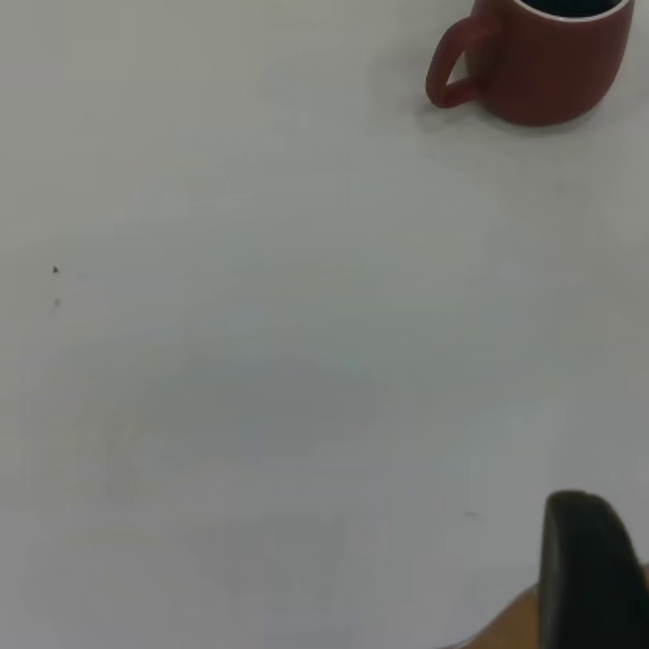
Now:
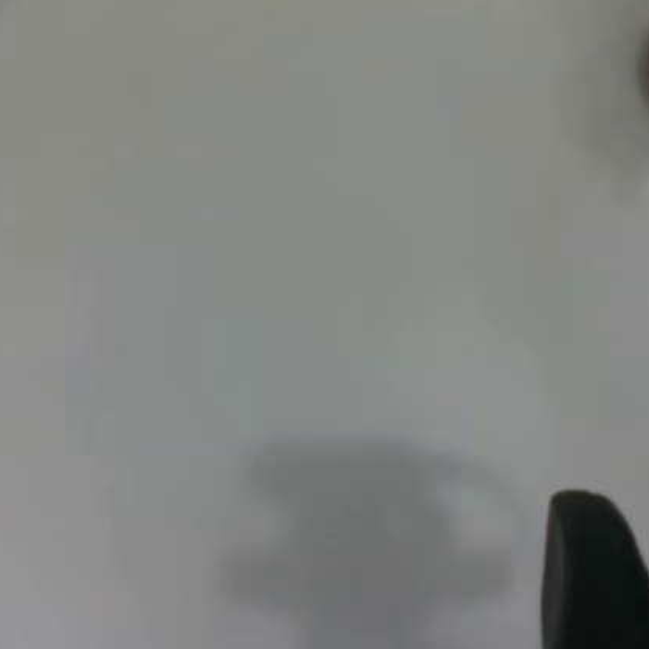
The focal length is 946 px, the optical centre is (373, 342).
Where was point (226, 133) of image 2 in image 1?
out of view
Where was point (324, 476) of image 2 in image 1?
[299, 297]
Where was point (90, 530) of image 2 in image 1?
[30, 286]
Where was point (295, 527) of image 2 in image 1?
[251, 338]
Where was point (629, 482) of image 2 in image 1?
[629, 382]
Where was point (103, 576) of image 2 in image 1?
[24, 334]
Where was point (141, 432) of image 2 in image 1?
[121, 211]
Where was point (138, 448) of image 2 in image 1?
[112, 224]
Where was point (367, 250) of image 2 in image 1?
[406, 111]
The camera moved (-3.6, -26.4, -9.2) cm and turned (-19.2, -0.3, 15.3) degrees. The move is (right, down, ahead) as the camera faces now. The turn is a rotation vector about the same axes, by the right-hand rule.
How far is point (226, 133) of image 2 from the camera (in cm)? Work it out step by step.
Same point in image 1: out of view, so can't triangulate
Depth by eye ≈ 60.2 cm
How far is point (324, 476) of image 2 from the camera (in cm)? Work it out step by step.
Same point in image 1: (299, 297)
Lens distortion: small
With the camera's turn undone = (299, 297) rotated by (19.2, 0.3, -15.3) degrees = (244, -12)
Parallax in y = -12 - 476 = -488 px
Pixels from centre = -12 - 342 = -354 px
Depth = (focal length × move down - pixels from centre × move ahead) / parallax = (946 × (-26.4) - (-354) × (-9.2)) / (-488) = (-24974.4 - 3256.8) / (-488) = -28231.2 / (-488) = 57.9 cm
